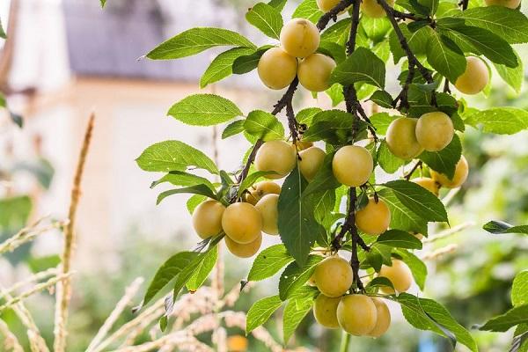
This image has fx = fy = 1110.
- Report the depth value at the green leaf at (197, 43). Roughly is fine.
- 0.76 metres.
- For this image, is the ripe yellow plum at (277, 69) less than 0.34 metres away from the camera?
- No.
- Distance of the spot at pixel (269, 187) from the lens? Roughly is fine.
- 0.75 metres.
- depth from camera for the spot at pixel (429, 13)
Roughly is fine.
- 0.76 metres.
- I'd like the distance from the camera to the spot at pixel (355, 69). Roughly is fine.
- 0.71 metres.
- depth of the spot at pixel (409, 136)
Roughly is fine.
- 0.73 metres.
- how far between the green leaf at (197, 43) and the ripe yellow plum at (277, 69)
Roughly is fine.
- 0.07 metres.
